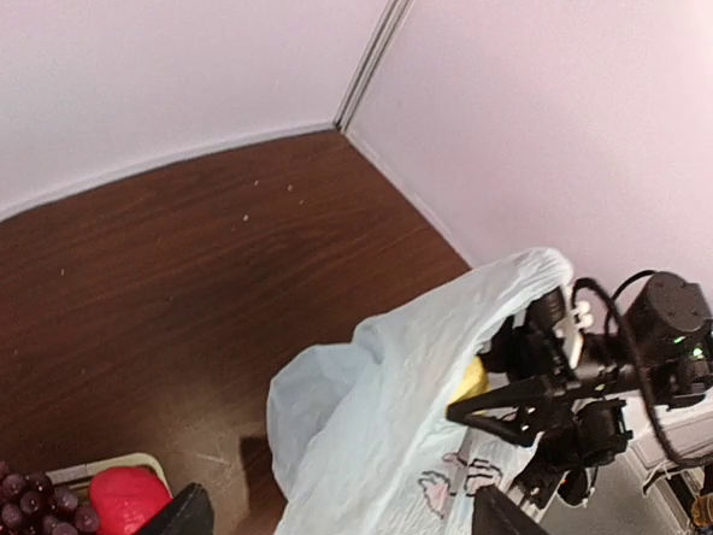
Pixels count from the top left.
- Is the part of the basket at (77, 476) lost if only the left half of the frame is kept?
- no
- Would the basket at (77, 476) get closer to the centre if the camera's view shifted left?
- yes
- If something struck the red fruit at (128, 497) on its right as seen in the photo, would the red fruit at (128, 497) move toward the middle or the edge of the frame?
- the edge
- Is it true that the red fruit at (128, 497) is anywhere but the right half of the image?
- yes
